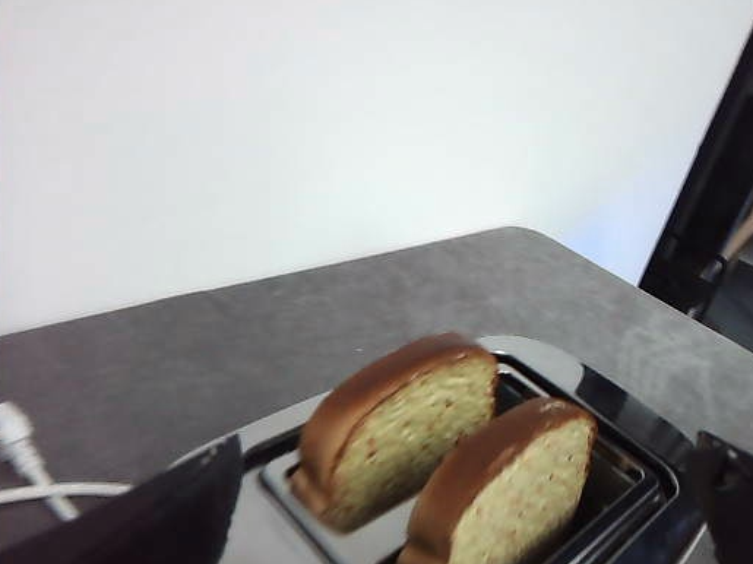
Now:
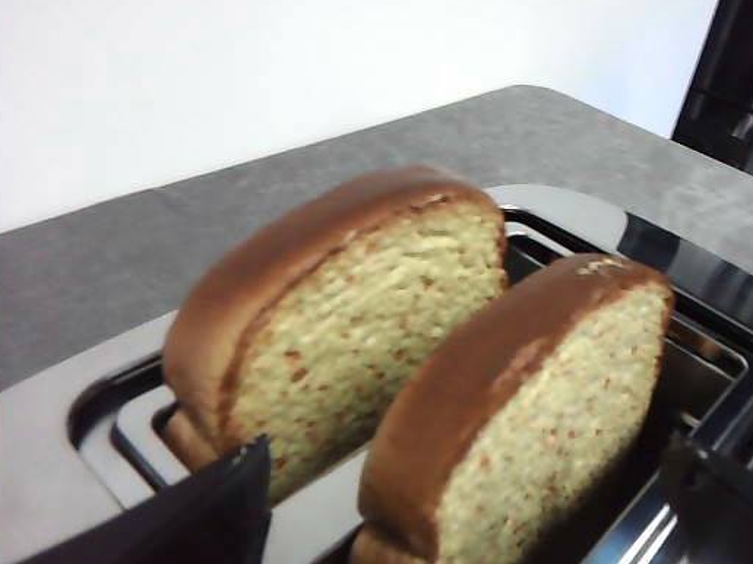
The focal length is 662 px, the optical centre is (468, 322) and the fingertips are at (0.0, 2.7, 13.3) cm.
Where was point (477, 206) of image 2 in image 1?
[483, 360]
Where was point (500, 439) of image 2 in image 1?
[488, 500]
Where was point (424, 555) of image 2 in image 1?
[443, 559]
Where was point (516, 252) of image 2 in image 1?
[503, 384]
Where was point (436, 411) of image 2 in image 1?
[456, 479]
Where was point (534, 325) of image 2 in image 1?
[511, 437]
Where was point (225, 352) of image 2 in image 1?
[341, 437]
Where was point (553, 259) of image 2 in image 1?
[527, 393]
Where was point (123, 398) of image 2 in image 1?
[267, 458]
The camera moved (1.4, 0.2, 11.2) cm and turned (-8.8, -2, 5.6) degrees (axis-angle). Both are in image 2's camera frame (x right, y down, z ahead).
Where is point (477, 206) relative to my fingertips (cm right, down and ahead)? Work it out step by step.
Match in image 1: (483, 360)
Lens distortion: small
Corrected for the turn = (483, 360) rotated by (8.8, 2, -5.6) degrees = (505, 255)
Disparity in y = 255 − 206 = 49 px
Pixels from centre = 255 − 322 = -67 px
Depth = (focal length × move down − pixels from centre × move ahead) / disparity = (662 × 0.2 − (-67) × 11.2) / 49 = (132.4 − (-750.4)) / 49 = 882.8 / 49 = 18.0 cm
Right of the camera = (x − centre x) × depth / focal length = (477 − 468) × 18.0 / 662 = 0.2 cm
Down from the camera = (y − centre y) × depth / focal length = (206 − 322) × 18.0 / 662 = -3.2 cm
From the fingertips = (right, down, depth) − fingertips = (0.2, -3.2, 18.0) − (0.0, 2.7, 13.3) = (0.2, -5.9, 4.7) cm
Is that point where the fingertips would close? no
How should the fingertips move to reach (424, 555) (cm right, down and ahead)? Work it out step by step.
Match in image 1: (443, 559)
Lens distortion: small
Corrected for the turn = (443, 559) rotated by (8.8, 2, -5.6) degrees = (484, 450)
Disparity in y = 450 − 555 = -105 px
Pixels from centre = 450 − 322 = 128 px
Depth = (focal length × move down − pixels from centre × move ahead) / disparity = (662 × 0.2 − 128 × 11.2) / (-105) = (132.4 − 1433.6) / (-105) = -1301.2 / (-105) = 12.4 cm
Right of the camera = (x − centre x) × depth / focal length = (424 − 468) × 12.4 / 662 = -0.8 cm
Down from the camera = (y − centre y) × depth / focal length = (555 − 322) × 12.4 / 662 = 4.4 cm
From the fingertips = (right, down, depth) − fingertips = (-0.8, 4.4, 12.4) − (0.0, 2.7, 13.3) = (-0.8, 1.7, -0.9) cm
Is that point where the fingertips would close? maybe
